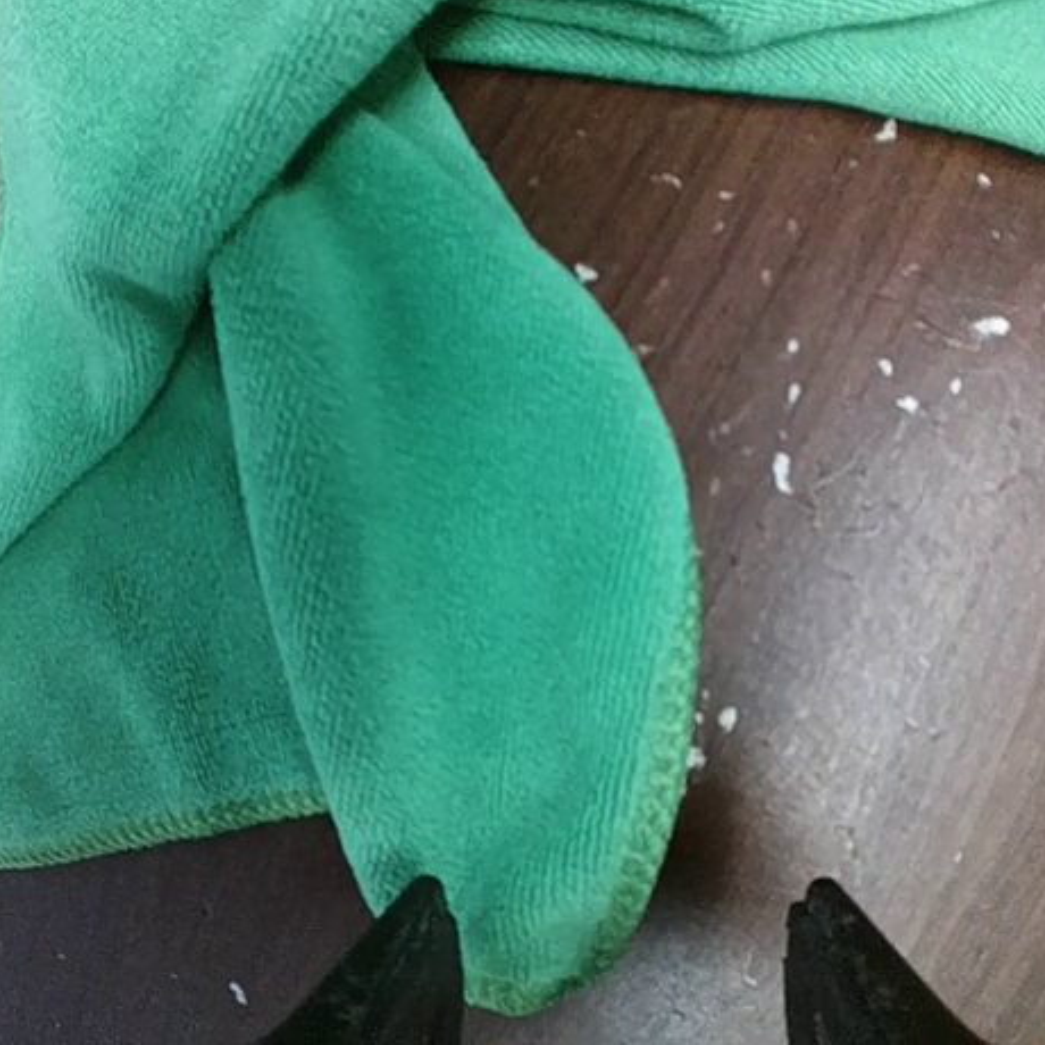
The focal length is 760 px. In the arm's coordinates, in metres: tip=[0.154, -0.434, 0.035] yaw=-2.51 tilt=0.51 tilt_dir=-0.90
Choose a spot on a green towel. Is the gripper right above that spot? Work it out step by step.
Green towel: at (280, 489)
Going straight down, the gripper lands at: (623, 912)
Error right in the picture ≈ -0.049 m
Error up in the picture ≈ 0.059 m
Picture right, in the arm's axes = (cos(yaw), sin(yaw)) = (cos(-2.51), sin(-2.51)) = (-0.807, -0.590)
Picture up, in the arm's axes = (-sin(yaw), cos(yaw)) = (0.590, -0.807)
Move = error right · picture right + error up · picture up = -0.049 · (-0.807, -0.590) + 0.059 · (0.590, -0.807) = (0.074, -0.019) m
New position = tip + move = (0.154, -0.434) + (0.074, -0.019) = (0.228, -0.453) m
Distance to move = √(0.074² + (-0.019)²) = 0.076 m
Lined up (within 0.02 m)? 0.076 ≥ 0.02, so no
